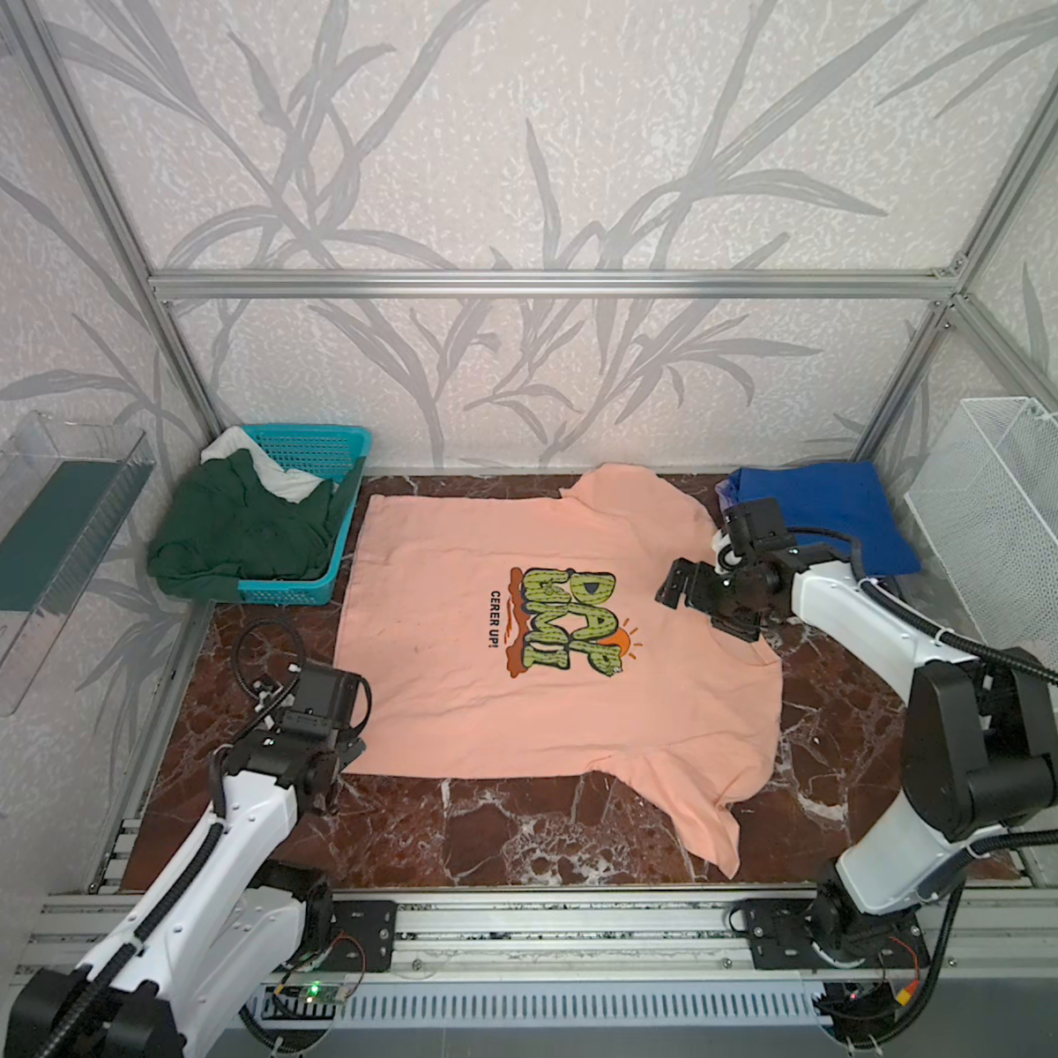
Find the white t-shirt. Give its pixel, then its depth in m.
(294, 485), 1.210 m
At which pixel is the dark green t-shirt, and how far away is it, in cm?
(216, 528), 105.8 cm
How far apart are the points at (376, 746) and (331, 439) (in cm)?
57.2
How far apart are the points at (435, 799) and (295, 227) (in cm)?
81.6
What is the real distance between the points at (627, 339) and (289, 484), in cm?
66.3
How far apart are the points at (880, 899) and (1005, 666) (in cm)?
28.4
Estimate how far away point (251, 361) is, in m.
1.092
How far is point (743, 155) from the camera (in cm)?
86.0
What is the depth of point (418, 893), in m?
0.792
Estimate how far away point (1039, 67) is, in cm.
78.1
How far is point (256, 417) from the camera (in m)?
1.178
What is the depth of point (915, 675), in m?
0.489
